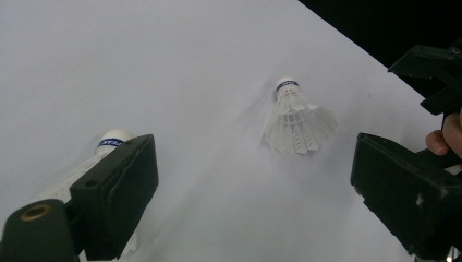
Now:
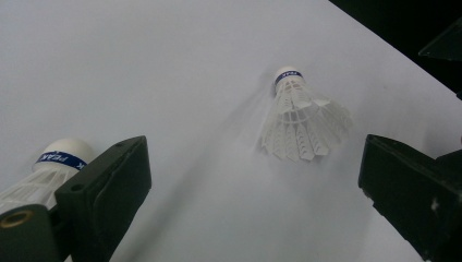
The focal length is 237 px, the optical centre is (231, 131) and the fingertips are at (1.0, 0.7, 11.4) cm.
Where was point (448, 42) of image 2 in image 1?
[407, 62]
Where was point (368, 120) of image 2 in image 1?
[354, 122]
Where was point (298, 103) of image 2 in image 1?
[294, 107]
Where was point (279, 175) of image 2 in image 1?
[278, 165]
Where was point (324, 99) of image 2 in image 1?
[315, 104]
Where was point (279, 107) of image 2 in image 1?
[279, 110]
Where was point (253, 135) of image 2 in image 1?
[258, 132]
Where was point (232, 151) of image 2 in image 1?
[241, 145]
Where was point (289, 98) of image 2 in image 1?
[287, 103]
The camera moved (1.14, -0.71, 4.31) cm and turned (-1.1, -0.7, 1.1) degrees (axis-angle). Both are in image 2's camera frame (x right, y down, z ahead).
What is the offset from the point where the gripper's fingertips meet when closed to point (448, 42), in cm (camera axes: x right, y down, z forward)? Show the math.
In image 1: (407, 62)
Lens distortion: small
With the camera's turn undone = (407, 62) rotated by (1.1, 0.7, -1.1) degrees = (411, 53)
Parallax in x = 411 - 448 = -37 px
Pixels from centre = 411 - 231 = 180 px
Depth = (focal length * move right - pixels from centre * move ahead) / parallax = (237 * 1.14 - 180 * 4.31) / (-37) = (270.18 - 775.8) / (-37) = -505.62 / (-37) = 13.7 cm
Right of the camera = (x - centre x) * depth / focal length = (448 - 231) * 13.7 / 237 = 12.5 cm
Down from the camera = (y - centre y) * depth / focal length = (42 - 131) * 13.7 / 237 = -5.1 cm
From the fingertips = (right, down, depth) - fingertips = (12.5, -5.1, 13.7) - (1.0, 0.7, 11.4) = (11.5, -5.8, 2.3) cm
Between the fingers? no
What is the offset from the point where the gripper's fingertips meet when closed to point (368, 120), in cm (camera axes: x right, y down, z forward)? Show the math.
In image 1: (354, 122)
Lens distortion: small, but the shift is too small to rely on once the turn is undone
Estimated depth ≈ 23.8 cm
Right of the camera = (x - centre x) * depth / focal length = (368 - 231) * 23.8 / 237 = 13.8 cm
Down from the camera = (y - centre y) * depth / focal length = (120 - 131) * 23.8 / 237 = -1.1 cm
From the fingertips = (right, down, depth) - fingertips = (13.8, -1.1, 23.8) - (1.0, 0.7, 11.4) = (12.8, -1.8, 12.4) cm
Between the fingers? no
